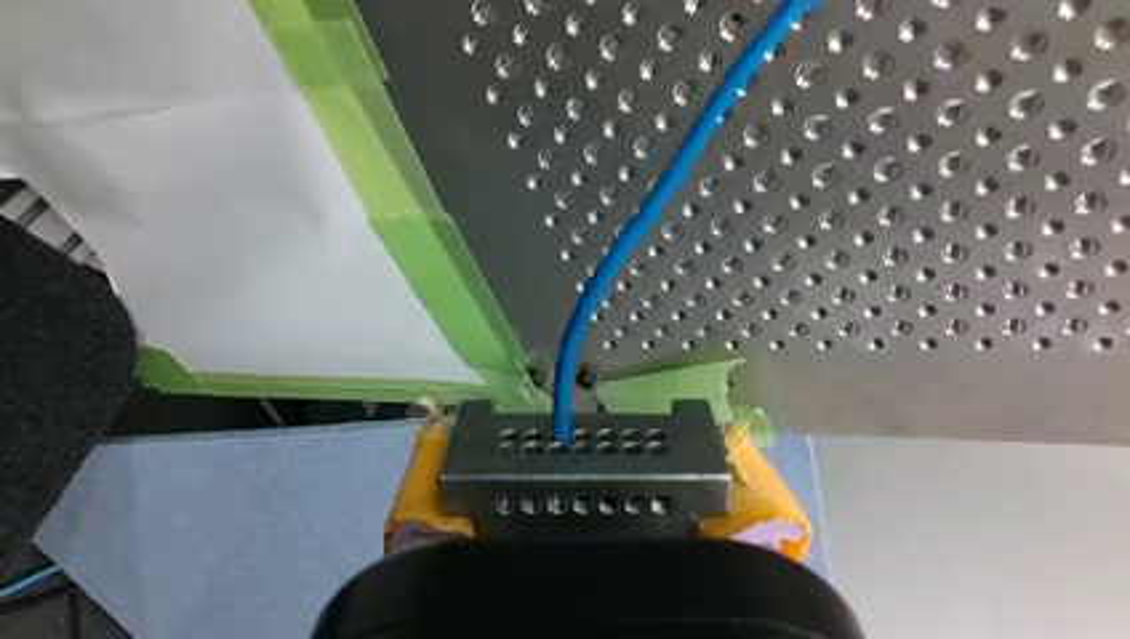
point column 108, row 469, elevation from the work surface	5.6 centimeters.
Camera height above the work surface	23.4 centimeters.
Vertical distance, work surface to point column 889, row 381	0.0 centimeters.
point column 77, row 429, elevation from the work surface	6.5 centimeters.
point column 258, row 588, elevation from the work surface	8.3 centimeters.
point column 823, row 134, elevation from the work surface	0.0 centimeters.
